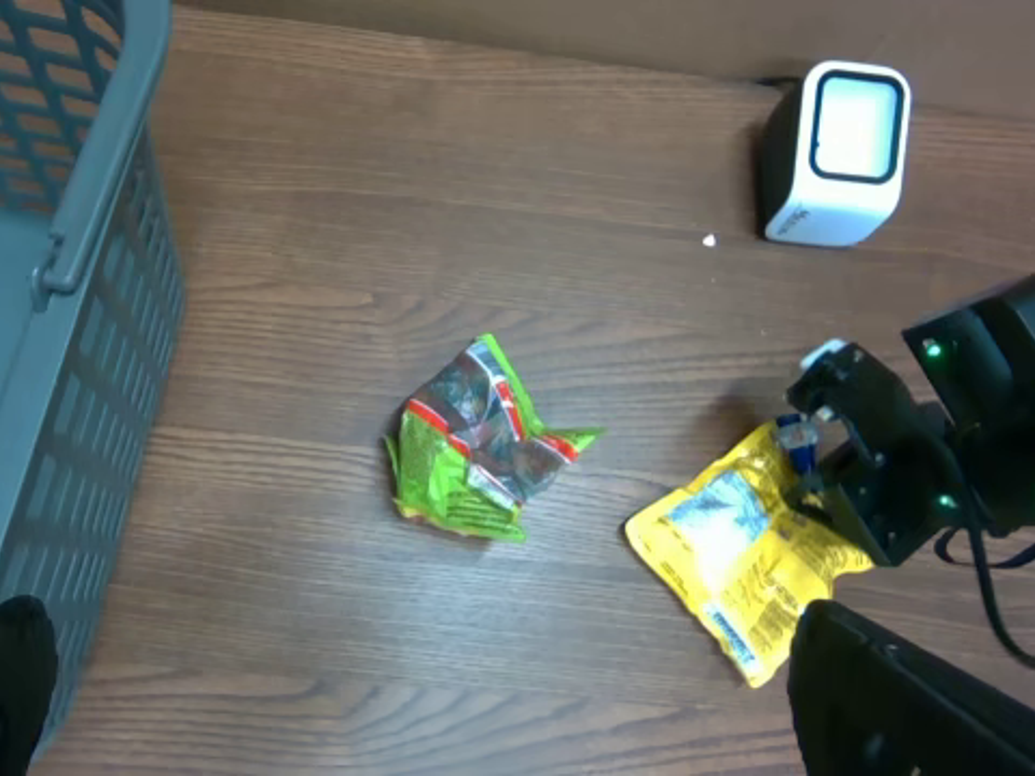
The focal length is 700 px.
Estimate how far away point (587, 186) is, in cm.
59.9
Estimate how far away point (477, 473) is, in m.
0.471
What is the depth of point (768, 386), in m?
0.561
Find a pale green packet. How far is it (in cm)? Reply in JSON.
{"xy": [479, 455], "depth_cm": 48.3}
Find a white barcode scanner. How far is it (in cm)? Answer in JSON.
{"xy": [833, 149], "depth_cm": 54.5}
